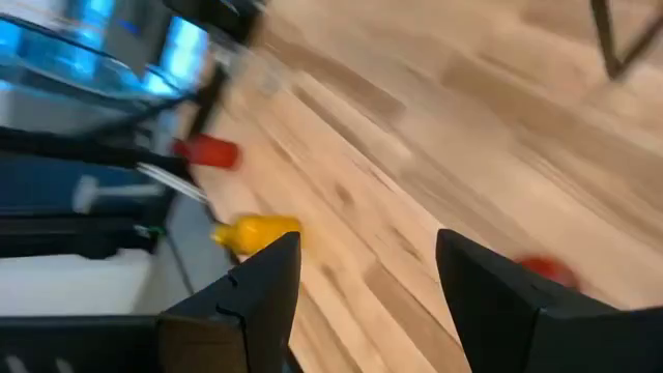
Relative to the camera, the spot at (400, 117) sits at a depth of 44.2cm.
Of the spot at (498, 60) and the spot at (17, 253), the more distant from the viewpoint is the spot at (17, 253).
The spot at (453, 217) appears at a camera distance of 38.2cm.
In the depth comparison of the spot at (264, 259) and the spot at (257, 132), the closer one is the spot at (264, 259).
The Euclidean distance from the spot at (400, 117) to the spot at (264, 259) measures 38.9cm.
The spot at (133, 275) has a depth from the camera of 105.7cm.
